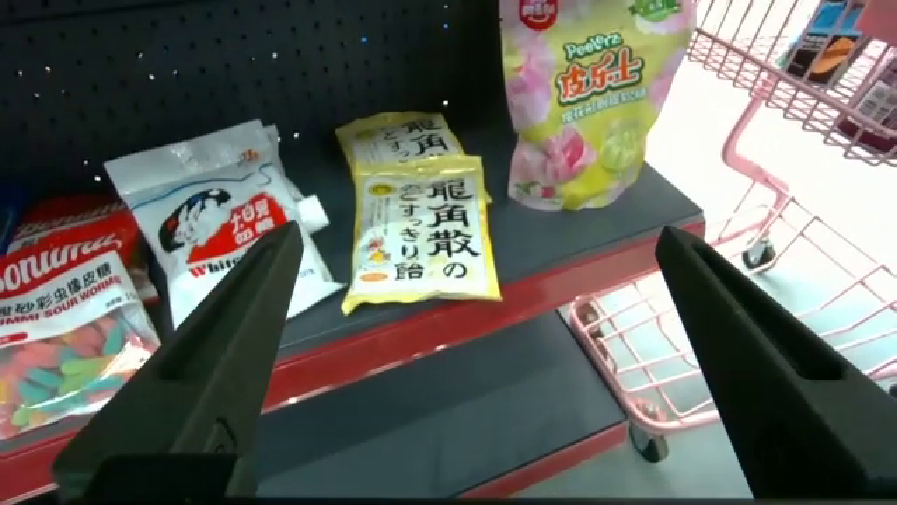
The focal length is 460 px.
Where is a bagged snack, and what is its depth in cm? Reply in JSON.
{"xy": [422, 250], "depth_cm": 40.2}
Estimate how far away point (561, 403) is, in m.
0.763
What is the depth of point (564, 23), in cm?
38.6
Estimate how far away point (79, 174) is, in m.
0.482
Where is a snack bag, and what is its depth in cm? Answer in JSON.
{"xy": [593, 51], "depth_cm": 39.2}
